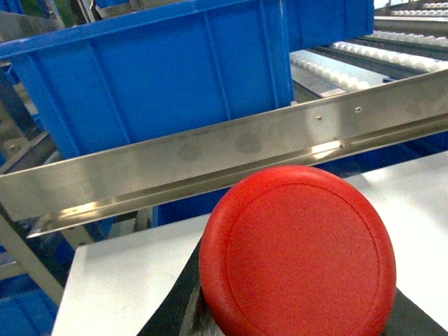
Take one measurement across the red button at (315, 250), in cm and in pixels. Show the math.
True size ≈ 4.0 cm
Edge pixels: (200, 250), (393, 250)
Size in the image = 393 − 200 = 193 px
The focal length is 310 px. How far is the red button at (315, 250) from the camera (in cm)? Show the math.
Distance = focal length × true size ÷ size in the image = 310 × 4.0 ÷ 193 = 6.4 cm
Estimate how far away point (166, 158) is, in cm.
41.2
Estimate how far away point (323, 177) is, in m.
0.068
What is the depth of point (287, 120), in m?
0.424
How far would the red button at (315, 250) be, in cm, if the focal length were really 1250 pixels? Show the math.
Distance = focal length × true size ÷ size in the image = 1250 × 4.0 ÷ 193 = 25.9 cm
